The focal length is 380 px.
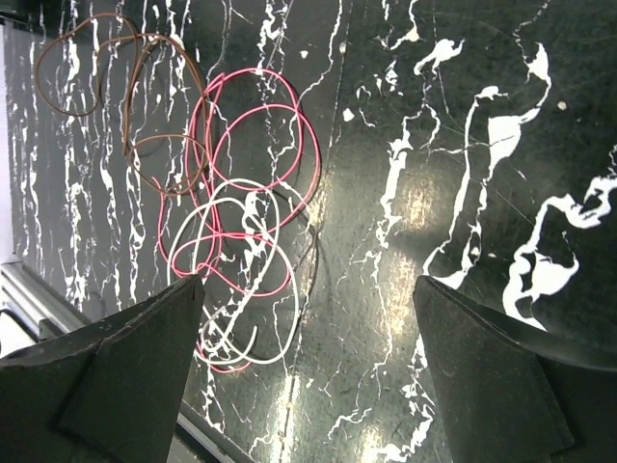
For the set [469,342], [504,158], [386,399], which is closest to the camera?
[469,342]

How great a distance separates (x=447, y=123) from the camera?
0.17 m

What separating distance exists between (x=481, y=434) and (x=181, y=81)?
29.8 centimetres

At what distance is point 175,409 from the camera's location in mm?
118

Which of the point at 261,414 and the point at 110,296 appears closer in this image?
the point at 261,414

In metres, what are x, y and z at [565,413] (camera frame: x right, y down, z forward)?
(0.041, 0.029, 0.061)

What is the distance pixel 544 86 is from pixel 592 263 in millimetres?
73

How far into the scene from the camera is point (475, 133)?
16.7 centimetres

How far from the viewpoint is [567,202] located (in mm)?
149

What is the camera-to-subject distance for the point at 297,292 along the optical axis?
9.44 inches

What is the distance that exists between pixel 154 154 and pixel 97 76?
12.8cm

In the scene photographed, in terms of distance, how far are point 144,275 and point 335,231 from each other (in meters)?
0.23

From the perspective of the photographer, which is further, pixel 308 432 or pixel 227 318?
pixel 227 318

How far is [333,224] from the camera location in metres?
0.22

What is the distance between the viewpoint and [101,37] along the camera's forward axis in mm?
362

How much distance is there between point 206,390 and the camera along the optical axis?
31.5cm

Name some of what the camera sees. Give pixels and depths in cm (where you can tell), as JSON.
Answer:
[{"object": "tangled pink cable", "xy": [258, 106]}, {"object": "tabletop", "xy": [464, 144], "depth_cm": 17.0}]

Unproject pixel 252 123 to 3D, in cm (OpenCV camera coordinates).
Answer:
(-4.0, -7.4, 25.0)
